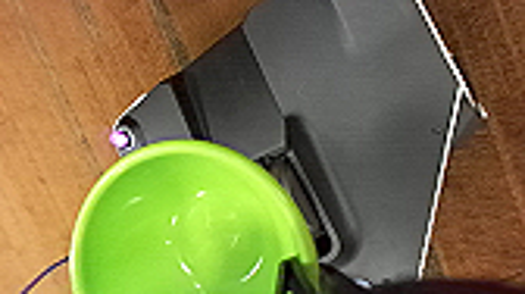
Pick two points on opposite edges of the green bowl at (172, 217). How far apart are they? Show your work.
True span ≈ 11.2 cm
Edges: (79, 217), (301, 217)
Span in pixels = 301 - 79 = 222 px
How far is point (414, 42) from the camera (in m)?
0.351
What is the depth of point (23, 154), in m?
1.336
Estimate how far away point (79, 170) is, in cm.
118.8
